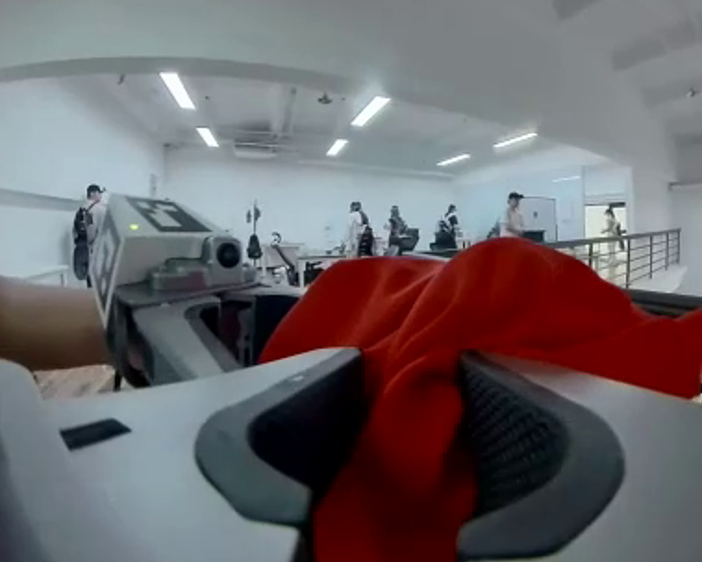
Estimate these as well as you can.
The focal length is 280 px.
Please compare the spot at [493, 75] and the spot at [375, 45] and say which is nearer to the camera.
Answer: The spot at [375, 45].
Please compare the spot at [200, 2] and the spot at [612, 71] and say which is nearer to the camera.
Answer: The spot at [200, 2].
The spot at [564, 80] — depth? Roughly is fine.
Answer: 2.1 m.
Say the depth of the spot at [538, 45]. Roughly is fine.
Answer: 1.9 m.
Work out how far the spot at [564, 80] is from the spot at [538, 45]. Roughly is fine.
Answer: 0.6 m.
